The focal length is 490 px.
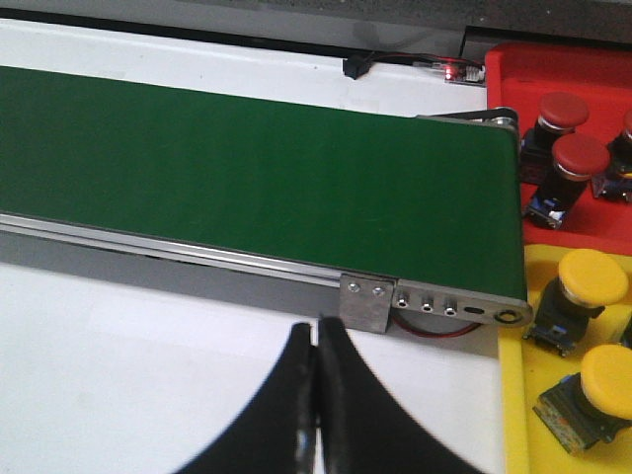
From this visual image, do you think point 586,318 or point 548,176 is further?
point 548,176

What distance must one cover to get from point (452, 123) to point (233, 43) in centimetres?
31.1

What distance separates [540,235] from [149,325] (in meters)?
0.295

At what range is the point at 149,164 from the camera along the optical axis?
35.6 cm

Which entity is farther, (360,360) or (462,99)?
(462,99)

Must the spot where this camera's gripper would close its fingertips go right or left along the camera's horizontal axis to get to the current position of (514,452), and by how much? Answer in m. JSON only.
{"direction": "right", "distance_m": 0.111}

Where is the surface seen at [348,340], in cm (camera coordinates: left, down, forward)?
(-0.7, 2.4, 10.1)

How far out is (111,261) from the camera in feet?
1.281

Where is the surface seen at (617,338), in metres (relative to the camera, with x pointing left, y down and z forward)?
(-0.207, 0.076, 0.333)

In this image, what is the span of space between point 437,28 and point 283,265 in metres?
0.339

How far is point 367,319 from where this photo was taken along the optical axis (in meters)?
0.334

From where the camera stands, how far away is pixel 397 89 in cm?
51.7

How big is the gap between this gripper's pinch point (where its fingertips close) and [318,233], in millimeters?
201

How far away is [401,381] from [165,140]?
244mm

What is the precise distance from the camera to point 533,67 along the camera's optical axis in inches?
20.02

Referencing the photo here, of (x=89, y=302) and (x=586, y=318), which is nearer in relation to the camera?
(x=586, y=318)

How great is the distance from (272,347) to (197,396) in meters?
0.058

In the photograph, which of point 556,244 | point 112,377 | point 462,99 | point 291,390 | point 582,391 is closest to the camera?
point 291,390

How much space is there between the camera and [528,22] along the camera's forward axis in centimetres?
46.9

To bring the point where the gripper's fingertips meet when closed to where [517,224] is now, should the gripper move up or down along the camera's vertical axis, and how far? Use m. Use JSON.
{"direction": "up", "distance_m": 0.033}

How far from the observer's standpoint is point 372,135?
0.370 meters

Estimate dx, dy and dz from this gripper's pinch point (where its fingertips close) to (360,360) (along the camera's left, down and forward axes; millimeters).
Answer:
(-6, -6, -25)

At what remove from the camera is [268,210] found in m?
0.328

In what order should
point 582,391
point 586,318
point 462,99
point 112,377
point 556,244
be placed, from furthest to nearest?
1. point 462,99
2. point 556,244
3. point 112,377
4. point 586,318
5. point 582,391

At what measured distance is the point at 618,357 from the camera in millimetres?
255

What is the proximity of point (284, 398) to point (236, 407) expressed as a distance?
10.23 inches

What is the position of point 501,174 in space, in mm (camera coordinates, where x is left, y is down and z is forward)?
(-133, -36, 344)
